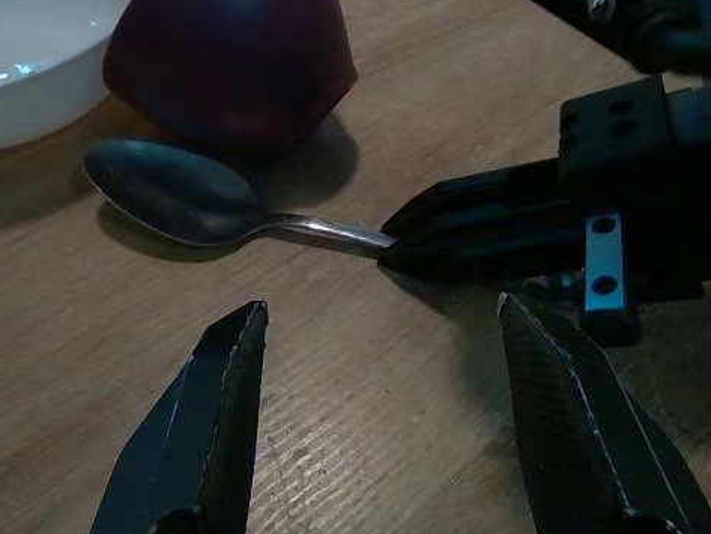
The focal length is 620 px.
| camera depth of the purple cup near x=233, y=24 | 21 cm. |
| viewer distance to pixel x=71, y=152 | 25 cm. |
| which nearer pixel x=618, y=509 vs pixel x=549, y=280 | Pixel x=618, y=509. |
